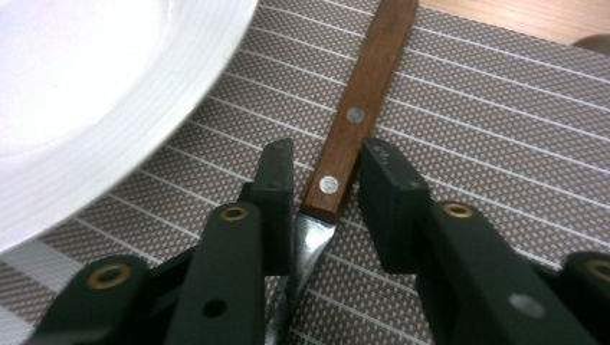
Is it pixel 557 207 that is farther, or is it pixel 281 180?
pixel 557 207

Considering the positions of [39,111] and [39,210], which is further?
[39,111]

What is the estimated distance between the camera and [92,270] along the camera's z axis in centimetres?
5.8

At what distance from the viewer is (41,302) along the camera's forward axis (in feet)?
0.348

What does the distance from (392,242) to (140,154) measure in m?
0.067

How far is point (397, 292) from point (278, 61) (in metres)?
0.102

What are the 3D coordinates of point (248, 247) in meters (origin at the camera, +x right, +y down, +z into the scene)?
(-0.011, 0.015, 0.062)

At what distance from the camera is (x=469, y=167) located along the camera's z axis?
11.3cm

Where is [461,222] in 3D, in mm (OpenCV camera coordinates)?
(34, 11, 67)

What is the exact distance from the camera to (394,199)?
0.072 m

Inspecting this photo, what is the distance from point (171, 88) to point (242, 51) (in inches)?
2.23

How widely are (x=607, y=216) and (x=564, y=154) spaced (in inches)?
0.93

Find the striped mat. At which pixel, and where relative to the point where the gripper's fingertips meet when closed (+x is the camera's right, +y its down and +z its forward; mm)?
(466,144), offset (51, -17, 3)

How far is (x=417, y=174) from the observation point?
0.076m

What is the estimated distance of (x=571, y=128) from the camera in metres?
0.115

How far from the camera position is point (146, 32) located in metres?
0.132

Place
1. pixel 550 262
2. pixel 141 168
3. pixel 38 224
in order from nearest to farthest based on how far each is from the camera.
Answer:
pixel 38 224 → pixel 550 262 → pixel 141 168

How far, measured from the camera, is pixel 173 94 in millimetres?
89
